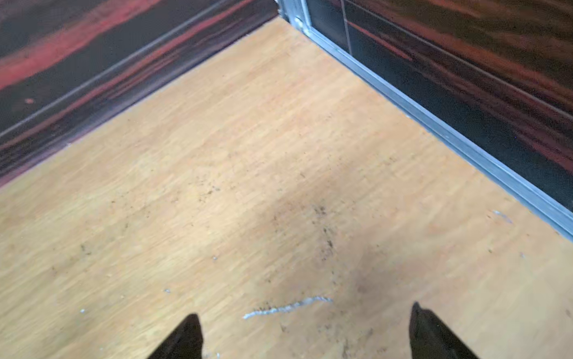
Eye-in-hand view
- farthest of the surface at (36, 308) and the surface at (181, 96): The surface at (181, 96)
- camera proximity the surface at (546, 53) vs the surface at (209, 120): The surface at (546, 53)
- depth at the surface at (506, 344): 15.0 centimetres
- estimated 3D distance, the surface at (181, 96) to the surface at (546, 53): 38.0 centimetres
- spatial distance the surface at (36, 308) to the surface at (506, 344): 36.9 centimetres
